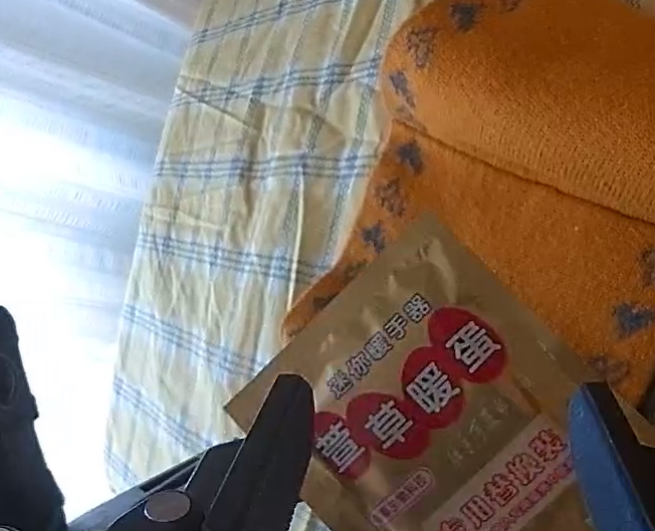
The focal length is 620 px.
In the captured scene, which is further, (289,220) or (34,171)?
(34,171)

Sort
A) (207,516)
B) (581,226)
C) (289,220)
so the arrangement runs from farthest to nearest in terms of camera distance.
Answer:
(289,220) > (581,226) > (207,516)

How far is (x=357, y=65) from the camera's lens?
0.891 feet

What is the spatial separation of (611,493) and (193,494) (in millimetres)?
65

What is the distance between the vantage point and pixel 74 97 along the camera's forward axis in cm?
47.1

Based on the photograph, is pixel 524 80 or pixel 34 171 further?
pixel 34 171

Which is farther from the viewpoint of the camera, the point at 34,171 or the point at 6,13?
the point at 34,171

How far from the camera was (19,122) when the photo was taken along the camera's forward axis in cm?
46.5

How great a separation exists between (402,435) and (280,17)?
0.822 ft

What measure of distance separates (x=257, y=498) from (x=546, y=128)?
116 mm

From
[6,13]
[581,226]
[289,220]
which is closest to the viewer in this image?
[581,226]

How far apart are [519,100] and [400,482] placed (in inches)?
4.29

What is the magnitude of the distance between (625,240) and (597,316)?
0.92 inches

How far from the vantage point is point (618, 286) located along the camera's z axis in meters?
0.159

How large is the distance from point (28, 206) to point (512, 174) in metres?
0.457

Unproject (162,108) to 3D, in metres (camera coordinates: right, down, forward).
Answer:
(-0.147, -0.132, 0.513)

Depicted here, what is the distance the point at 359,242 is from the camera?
23.0 centimetres

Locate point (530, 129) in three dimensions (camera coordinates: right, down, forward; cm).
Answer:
(5.4, -3.6, 15.5)

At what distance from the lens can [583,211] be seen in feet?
0.563

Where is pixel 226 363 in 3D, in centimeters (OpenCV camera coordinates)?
(-4.9, 4.7, 29.2)

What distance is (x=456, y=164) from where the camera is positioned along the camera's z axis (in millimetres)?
204

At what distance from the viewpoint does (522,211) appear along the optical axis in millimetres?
186

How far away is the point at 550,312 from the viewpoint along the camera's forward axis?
0.173 m
